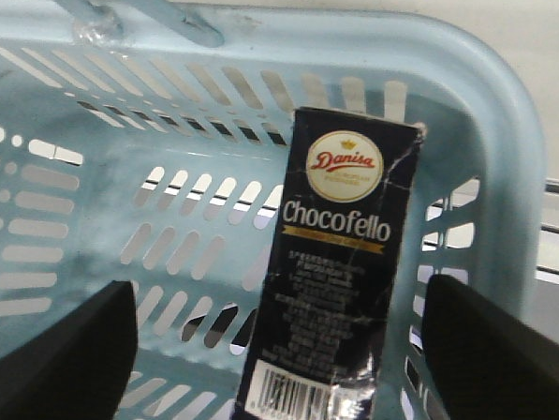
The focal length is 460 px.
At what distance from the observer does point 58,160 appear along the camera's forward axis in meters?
0.30

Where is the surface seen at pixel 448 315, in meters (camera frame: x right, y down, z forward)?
(0.038, 0.023, 0.104)

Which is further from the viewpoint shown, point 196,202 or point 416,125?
point 196,202

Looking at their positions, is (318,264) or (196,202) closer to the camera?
(318,264)

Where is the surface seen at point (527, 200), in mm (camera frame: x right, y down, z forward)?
(72, -3, 134)

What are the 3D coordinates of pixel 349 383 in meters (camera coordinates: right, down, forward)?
(0.019, 0.048, 0.130)

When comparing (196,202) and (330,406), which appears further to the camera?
(196,202)

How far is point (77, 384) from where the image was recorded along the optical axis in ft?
0.28

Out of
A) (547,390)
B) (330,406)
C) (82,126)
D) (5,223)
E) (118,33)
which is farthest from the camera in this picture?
(82,126)

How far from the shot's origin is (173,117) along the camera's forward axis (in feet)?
0.88

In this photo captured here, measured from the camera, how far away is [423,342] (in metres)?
0.12

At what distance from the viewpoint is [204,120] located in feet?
0.86

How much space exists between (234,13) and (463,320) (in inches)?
4.56

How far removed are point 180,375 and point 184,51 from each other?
0.21 metres

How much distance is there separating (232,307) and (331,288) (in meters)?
0.19

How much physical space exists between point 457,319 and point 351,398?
4.5 cm

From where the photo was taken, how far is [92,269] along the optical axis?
0.33 m

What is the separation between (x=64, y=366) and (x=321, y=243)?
0.246 ft

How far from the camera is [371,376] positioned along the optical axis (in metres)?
0.13

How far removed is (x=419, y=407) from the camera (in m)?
0.21

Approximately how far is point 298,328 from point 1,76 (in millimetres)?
199

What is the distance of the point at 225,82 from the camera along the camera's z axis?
0.19 metres

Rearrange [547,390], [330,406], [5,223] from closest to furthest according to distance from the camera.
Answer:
1. [547,390]
2. [330,406]
3. [5,223]
